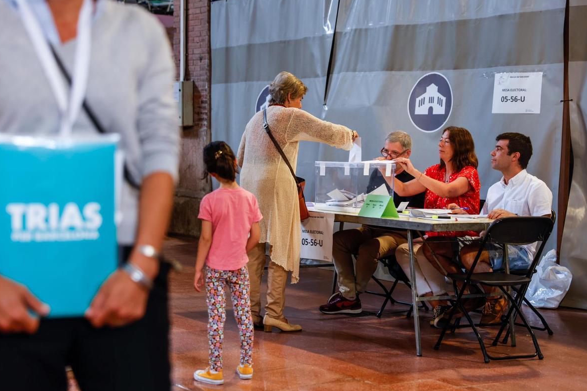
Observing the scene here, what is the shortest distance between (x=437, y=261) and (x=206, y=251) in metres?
1.90

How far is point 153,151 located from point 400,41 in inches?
272

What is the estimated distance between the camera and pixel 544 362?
4.80m

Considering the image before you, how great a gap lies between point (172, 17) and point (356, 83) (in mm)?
8121

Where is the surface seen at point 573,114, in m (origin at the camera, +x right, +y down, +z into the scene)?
(2.51, -0.73, 6.66)

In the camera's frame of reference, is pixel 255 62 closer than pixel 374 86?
No

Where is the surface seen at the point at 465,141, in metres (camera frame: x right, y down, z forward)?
(1.33, -0.42, 5.75)

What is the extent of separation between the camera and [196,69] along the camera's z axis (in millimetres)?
10965

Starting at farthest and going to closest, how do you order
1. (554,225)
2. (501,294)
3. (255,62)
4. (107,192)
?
(255,62) → (554,225) → (501,294) → (107,192)

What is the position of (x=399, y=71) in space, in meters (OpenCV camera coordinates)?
(1.14, -1.34, 8.00)

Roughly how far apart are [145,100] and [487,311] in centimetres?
458

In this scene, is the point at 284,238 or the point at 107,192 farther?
the point at 284,238

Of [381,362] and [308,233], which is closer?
[381,362]

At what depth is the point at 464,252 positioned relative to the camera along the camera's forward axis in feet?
17.3

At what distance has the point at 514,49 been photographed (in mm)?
7009

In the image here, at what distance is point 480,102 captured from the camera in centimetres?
725

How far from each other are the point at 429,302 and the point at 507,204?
1060 mm

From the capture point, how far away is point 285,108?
17.6 ft

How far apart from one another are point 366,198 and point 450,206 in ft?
2.14

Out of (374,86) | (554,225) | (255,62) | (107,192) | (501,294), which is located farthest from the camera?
(255,62)

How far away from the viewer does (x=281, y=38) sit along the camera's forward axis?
945 cm

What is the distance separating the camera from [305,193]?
351 inches

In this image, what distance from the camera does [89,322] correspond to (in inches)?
52.9
